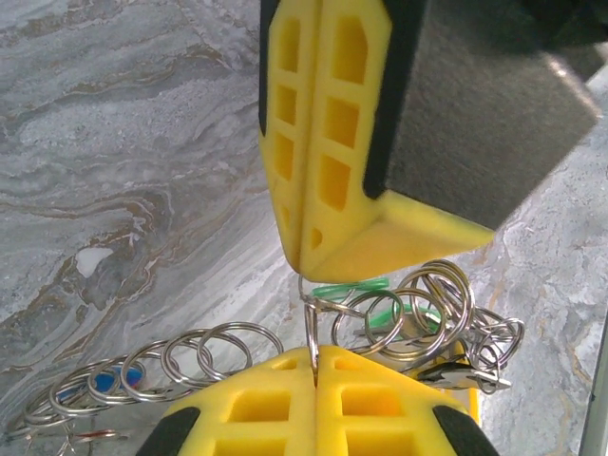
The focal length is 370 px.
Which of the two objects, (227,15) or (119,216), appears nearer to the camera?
(119,216)

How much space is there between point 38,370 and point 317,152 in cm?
21.3

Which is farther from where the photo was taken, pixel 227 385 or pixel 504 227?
pixel 504 227

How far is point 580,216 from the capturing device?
0.264 m

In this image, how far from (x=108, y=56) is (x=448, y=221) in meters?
0.347

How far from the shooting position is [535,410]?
202 millimetres

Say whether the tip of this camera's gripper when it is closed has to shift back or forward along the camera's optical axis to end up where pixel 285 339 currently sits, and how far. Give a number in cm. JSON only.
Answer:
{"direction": "forward", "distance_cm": 12.0}

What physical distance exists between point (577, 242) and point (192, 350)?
26.0cm

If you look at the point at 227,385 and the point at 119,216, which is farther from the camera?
the point at 119,216

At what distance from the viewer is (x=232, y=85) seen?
30.5 cm

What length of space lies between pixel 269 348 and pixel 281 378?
5.62 inches

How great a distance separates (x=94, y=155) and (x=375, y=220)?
267 mm

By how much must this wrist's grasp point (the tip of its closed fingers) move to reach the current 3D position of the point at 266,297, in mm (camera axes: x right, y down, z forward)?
(-27, 6, 131)

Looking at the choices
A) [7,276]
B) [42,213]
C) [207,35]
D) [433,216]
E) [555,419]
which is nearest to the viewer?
[433,216]

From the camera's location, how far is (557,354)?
217 millimetres

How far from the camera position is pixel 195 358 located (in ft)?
0.673

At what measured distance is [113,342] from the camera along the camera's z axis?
0.207 metres

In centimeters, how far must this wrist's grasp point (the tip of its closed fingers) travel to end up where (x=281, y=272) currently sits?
14.1

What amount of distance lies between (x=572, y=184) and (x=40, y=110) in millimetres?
407

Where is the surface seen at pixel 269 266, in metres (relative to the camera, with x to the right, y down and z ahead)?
(-0.025, 0.024, 0.233)

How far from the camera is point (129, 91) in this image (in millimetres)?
295

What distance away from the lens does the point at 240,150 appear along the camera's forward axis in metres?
0.274

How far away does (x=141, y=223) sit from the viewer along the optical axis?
24.2 centimetres

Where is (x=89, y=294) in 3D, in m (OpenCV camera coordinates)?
(-0.130, 0.039, 0.219)

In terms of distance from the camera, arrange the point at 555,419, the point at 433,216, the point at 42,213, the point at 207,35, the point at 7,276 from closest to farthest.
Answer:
the point at 433,216 → the point at 555,419 → the point at 7,276 → the point at 42,213 → the point at 207,35

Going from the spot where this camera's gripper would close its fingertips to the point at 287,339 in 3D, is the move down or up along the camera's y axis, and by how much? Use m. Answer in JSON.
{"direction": "down", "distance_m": 0.028}

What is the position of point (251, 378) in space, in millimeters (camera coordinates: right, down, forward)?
(-11, 30, 74)
